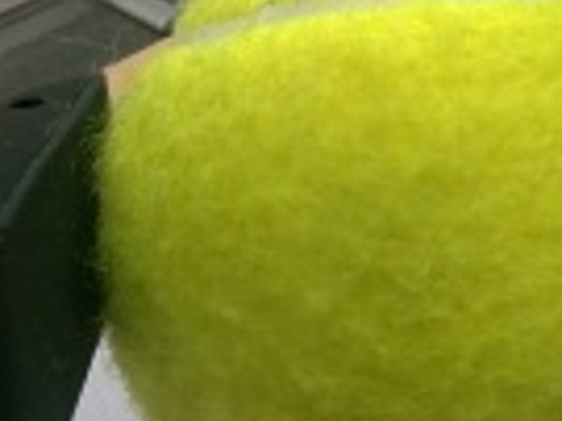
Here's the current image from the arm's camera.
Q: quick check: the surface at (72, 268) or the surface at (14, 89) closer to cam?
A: The surface at (72, 268).
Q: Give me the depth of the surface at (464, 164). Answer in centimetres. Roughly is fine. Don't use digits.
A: Eight centimetres.
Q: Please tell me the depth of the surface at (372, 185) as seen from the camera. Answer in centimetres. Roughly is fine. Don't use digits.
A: Eight centimetres.
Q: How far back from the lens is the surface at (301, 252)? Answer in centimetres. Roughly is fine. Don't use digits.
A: Eight centimetres.
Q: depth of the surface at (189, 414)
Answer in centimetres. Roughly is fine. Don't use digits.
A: Nine centimetres.
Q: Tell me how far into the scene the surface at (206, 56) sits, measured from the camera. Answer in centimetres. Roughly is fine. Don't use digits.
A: Nine centimetres.
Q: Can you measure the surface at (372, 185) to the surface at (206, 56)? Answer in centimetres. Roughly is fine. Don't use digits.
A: Two centimetres.
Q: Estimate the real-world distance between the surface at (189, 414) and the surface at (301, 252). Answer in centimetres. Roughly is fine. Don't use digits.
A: Two centimetres.
